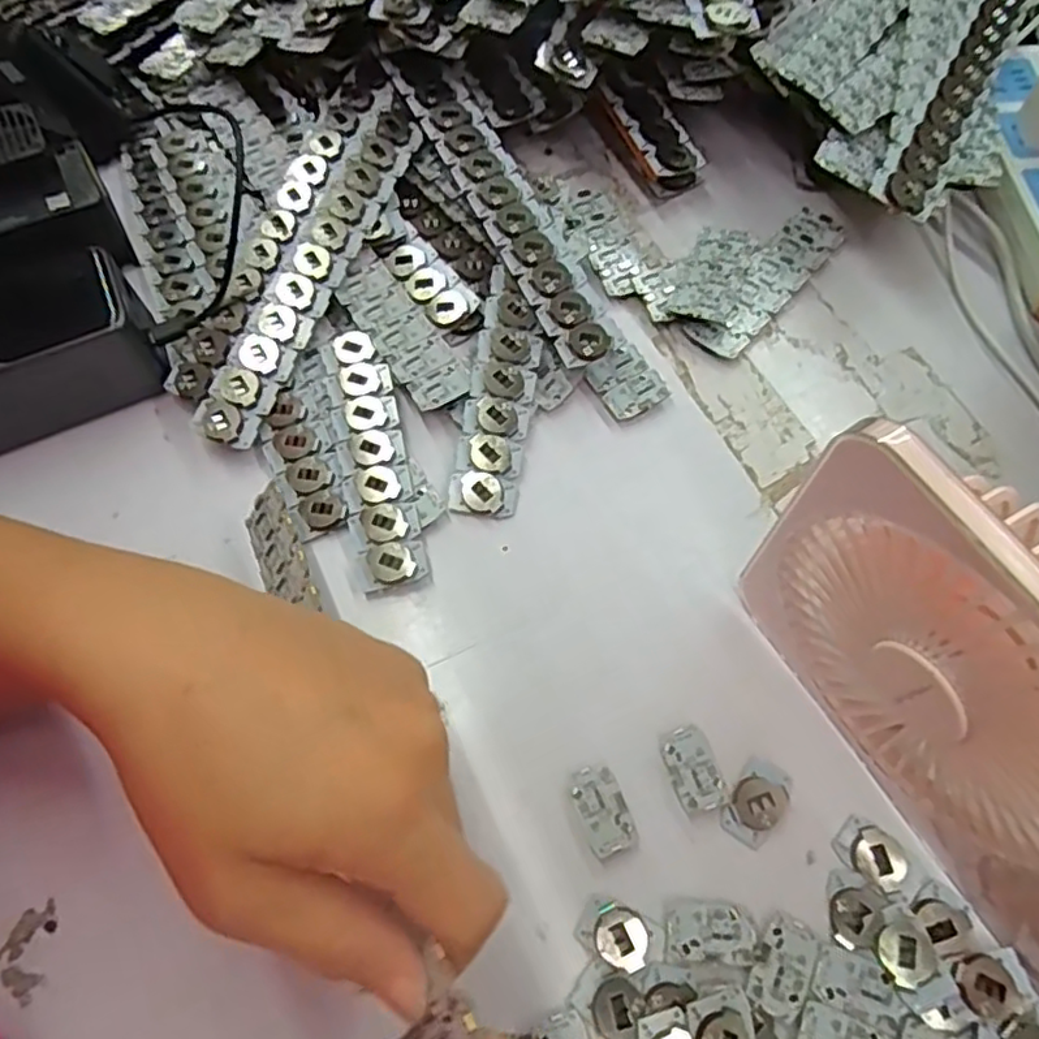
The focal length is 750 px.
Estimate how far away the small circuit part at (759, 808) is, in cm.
27.7
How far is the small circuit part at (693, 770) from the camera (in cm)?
28.2
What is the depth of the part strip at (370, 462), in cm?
33.7
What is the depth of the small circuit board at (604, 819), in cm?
27.8
